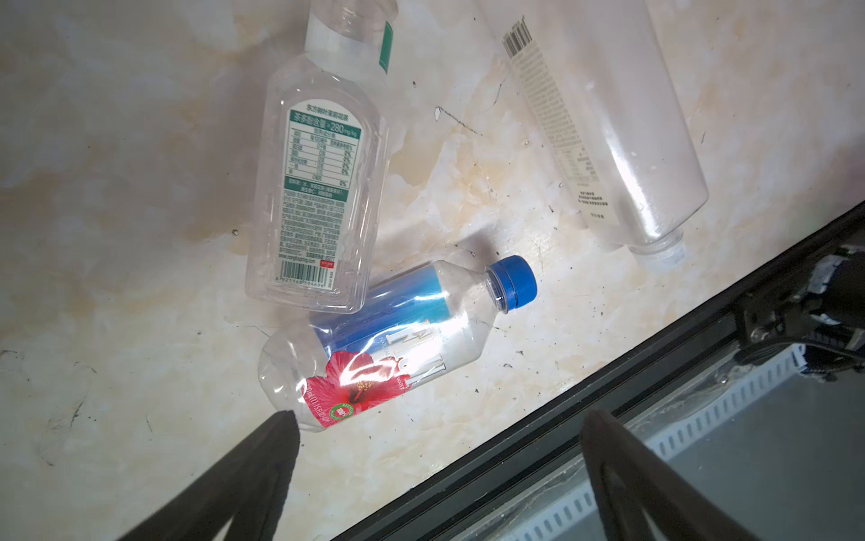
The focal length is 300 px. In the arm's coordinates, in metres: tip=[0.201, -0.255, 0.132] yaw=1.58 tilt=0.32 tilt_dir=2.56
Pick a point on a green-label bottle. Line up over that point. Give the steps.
Green-label bottle: pixel (318, 187)
Where the gripper would land: (410, 331)
Gap right in the picture: about -0.040 m
Gap up in the picture: about 0.071 m
Picture right, in the arm's axes = (cos(yaw), sin(yaw)) = (cos(1.58), sin(1.58)) = (-0.009, 1.000)
Picture up, in the arm's axes = (-sin(yaw), cos(yaw)) = (-1.000, -0.009)
Move = gap right * picture right + gap up * picture up = -0.040 * (-0.009, 1.000) + 0.071 * (-1.000, -0.009) = (-0.071, -0.041) m
Target = tip + move = (0.201, -0.255) + (-0.071, -0.041) = (0.130, -0.296) m
Distance to move = sqrt((-0.071)^2 + (-0.041)^2) = 0.082 m
Lined up to begin with (within 0.02 m)? 0.082 >= 0.02, so no
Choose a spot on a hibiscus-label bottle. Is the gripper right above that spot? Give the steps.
Hibiscus-label bottle: pixel (383, 346)
Where the gripper would land: (410, 331)
Gap right in the picture: about -0.014 m
Gap up in the picture: about -0.008 m
Picture right, in the arm's axes = (cos(yaw), sin(yaw)) = (cos(1.58), sin(1.58)) = (-0.009, 1.000)
Picture up, in the arm's axes = (-sin(yaw), cos(yaw)) = (-1.000, -0.009)
Move = gap right * picture right + gap up * picture up = -0.014 * (-0.009, 1.000) + (-0.008) * (-1.000, -0.009) = (0.008, -0.014) m
Target = tip + move = (0.201, -0.255) + (0.008, -0.014) = (0.209, -0.269) m
Distance to move = sqrt(0.008^2 + (-0.014)^2) = 0.016 m
Lined up (within 0.02 m)? 0.016 < 0.02, so yes
